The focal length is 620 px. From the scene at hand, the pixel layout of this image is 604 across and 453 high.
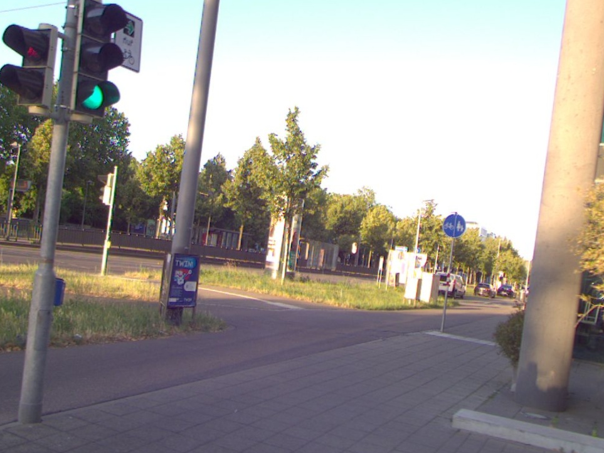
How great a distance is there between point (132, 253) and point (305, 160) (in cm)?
1615

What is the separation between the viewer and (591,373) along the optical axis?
38.8ft

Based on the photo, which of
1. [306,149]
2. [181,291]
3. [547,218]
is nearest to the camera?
[547,218]

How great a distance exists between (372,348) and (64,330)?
5357mm

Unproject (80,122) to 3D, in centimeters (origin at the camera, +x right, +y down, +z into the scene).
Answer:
(-164, -74, 456)

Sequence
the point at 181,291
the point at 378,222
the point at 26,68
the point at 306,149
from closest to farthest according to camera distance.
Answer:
the point at 26,68
the point at 181,291
the point at 306,149
the point at 378,222

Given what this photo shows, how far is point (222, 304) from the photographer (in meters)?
15.2

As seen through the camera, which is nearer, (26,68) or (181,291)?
(26,68)

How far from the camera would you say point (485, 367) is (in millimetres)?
10592

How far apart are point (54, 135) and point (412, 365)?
22.4 feet

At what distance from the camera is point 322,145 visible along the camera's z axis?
25727mm

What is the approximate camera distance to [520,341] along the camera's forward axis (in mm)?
8441

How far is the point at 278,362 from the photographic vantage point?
8.56 m

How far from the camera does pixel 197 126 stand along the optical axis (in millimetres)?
10614

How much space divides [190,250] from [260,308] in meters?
5.28

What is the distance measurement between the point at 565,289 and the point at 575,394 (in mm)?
2579

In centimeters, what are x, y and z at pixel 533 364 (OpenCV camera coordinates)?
(285, 164, 766)

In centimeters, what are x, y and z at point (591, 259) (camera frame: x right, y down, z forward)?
(309, 34, 671)

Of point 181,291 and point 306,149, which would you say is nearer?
point 181,291

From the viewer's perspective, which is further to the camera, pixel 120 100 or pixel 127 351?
pixel 127 351

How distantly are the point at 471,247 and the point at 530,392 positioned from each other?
64.6 metres

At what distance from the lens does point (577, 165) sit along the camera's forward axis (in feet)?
25.0

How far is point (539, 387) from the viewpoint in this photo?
24.7 feet
